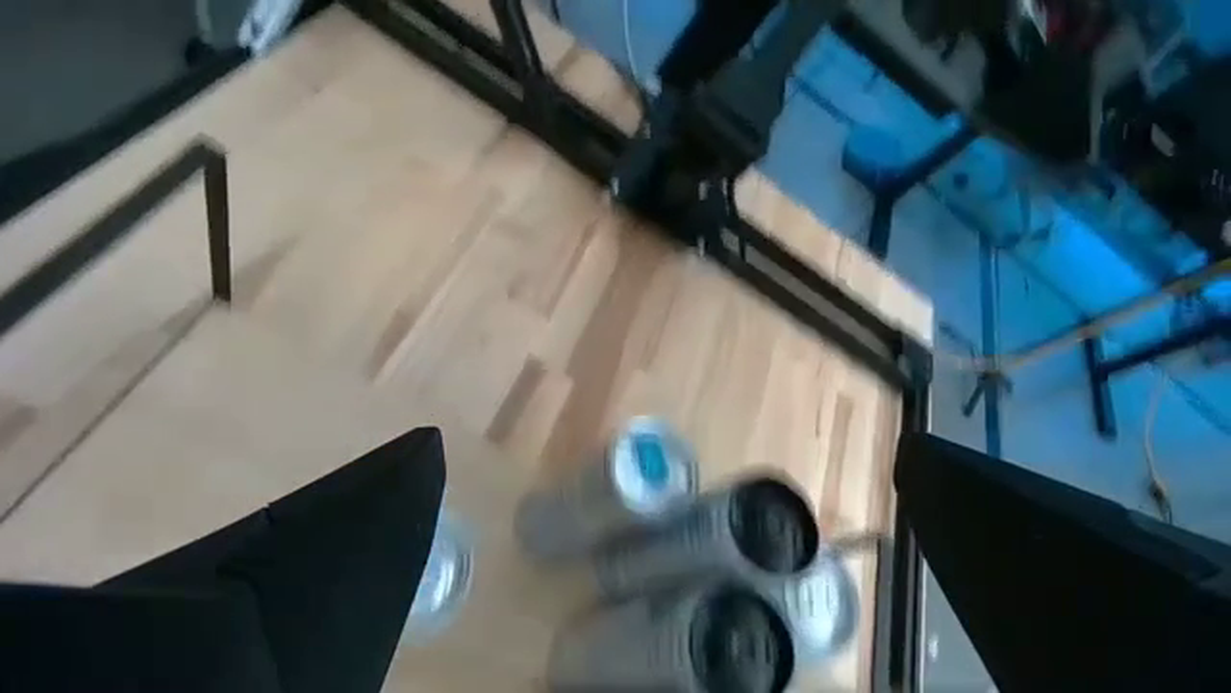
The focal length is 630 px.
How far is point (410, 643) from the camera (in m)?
0.342
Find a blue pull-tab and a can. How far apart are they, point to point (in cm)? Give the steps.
Blue pull-tab: pixel (647, 445), depth: about 31.1 cm
Can: pixel (635, 484), depth: about 29.9 cm
Offset in the image plane: about 1.8 cm
Depth offset = 31.1 - 29.9 = 1.2 cm
Distance = sqrt(offset in the image plane^2 + depth offset^2) = sqrt(1.8^2 + 1.2^2) = 2.2 cm
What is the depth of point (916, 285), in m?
2.562
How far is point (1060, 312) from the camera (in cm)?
311.2
